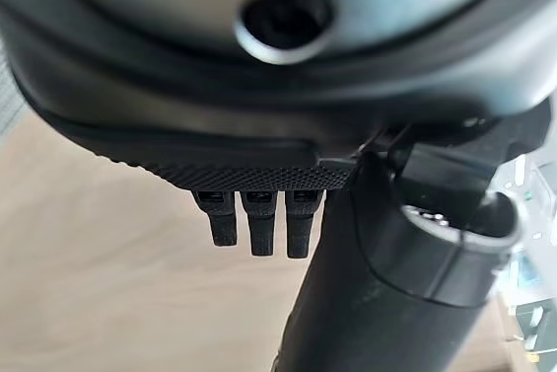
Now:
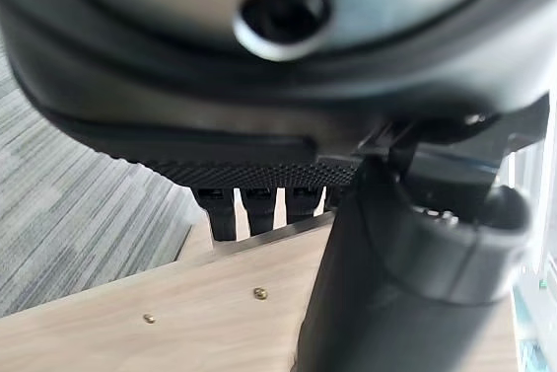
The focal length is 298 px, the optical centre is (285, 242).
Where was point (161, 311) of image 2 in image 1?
hidden
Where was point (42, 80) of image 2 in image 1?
on the gripper
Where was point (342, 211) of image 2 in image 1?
on the gripper
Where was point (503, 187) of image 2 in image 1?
on the gripper
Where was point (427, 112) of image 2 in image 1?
on the gripper
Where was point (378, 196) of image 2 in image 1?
on the gripper
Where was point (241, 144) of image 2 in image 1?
on the gripper
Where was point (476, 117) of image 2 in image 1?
on the gripper
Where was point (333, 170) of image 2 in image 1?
on the gripper
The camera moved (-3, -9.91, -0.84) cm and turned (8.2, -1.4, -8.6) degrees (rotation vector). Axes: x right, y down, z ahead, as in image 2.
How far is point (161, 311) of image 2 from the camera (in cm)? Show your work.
Match in image 1: hidden, so can't triangulate
Depth ≈ 13.6 cm
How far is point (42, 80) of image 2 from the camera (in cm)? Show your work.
Match in image 1: it moves with the camera, so can't triangulate
Depth ≈ 4.9 cm
